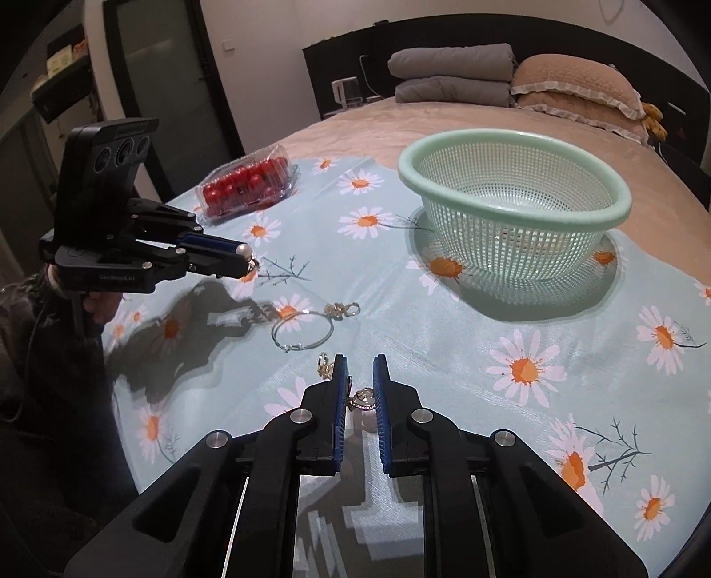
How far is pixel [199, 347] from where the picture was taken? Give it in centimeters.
19.9 cm or so.
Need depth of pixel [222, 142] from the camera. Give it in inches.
Pixel [222, 142] sits about 60.2 in away.
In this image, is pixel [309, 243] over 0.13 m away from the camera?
yes
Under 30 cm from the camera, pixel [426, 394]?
yes
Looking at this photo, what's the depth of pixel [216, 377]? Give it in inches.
Roughly 6.9 in from the viewpoint.
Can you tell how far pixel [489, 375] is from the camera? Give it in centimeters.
Around 14.4 cm.
